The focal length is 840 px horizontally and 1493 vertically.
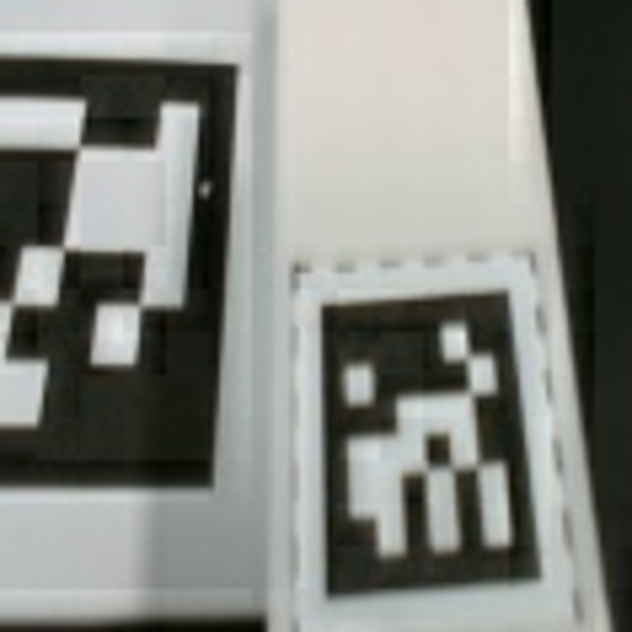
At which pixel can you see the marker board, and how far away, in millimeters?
(24, 249), 129 millimeters

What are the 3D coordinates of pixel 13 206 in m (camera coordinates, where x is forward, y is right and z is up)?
(0.132, -0.045, 0.009)

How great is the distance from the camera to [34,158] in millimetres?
136

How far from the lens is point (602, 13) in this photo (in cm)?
15.1

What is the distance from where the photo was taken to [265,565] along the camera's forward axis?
109 millimetres

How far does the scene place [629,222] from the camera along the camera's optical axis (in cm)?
13.2

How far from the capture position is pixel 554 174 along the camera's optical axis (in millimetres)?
136

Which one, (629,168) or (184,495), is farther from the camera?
(629,168)

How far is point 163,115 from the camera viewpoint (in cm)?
13.9

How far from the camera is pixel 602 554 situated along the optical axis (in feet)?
0.362

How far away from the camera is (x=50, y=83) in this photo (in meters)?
0.142

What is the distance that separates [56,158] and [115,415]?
0.030 meters

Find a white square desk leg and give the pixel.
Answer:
[425, 302]

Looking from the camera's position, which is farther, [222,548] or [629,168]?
[629,168]

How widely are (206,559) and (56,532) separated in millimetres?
19

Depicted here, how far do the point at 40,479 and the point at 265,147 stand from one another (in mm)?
45

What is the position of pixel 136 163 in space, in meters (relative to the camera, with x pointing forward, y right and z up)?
(0.135, -0.028, 0.013)
